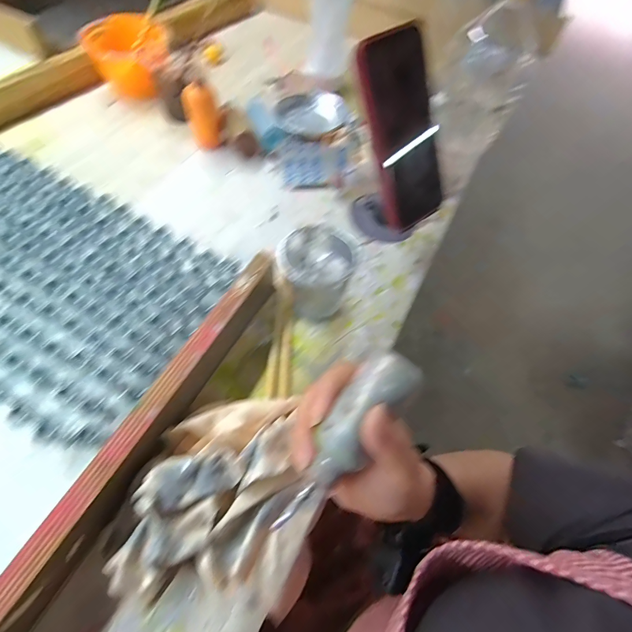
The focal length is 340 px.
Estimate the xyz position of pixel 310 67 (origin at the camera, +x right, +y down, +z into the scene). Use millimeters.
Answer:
(-9, -411, 568)

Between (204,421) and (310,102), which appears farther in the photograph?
(310,102)

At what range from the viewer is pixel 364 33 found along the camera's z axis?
0.659m

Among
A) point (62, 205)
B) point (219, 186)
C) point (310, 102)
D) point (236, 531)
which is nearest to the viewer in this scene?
point (236, 531)

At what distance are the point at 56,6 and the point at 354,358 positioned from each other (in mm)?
911

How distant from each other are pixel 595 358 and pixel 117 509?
1795 mm

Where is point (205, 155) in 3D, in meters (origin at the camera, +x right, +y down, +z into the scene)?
(-0.143, -0.207, 0.443)

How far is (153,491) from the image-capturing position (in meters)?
0.230

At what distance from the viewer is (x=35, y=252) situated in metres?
0.323

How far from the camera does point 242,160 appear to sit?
17.70 inches

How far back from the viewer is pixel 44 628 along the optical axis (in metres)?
0.210

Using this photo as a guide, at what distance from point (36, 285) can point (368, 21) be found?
0.713 meters

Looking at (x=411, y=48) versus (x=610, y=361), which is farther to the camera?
(x=610, y=361)

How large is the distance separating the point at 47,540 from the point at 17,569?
0.017 metres

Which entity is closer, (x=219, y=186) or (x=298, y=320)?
(x=298, y=320)

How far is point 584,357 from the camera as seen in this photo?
1.483 m

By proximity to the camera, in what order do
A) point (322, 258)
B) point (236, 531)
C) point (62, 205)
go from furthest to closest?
1. point (62, 205)
2. point (322, 258)
3. point (236, 531)

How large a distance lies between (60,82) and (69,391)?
0.446 meters

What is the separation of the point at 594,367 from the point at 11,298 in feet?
6.140

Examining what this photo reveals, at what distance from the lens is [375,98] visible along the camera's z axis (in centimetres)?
31.4

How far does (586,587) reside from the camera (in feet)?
0.521

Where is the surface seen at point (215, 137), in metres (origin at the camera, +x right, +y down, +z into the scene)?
(-0.128, -0.227, 0.437)

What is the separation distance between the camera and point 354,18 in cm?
64.5
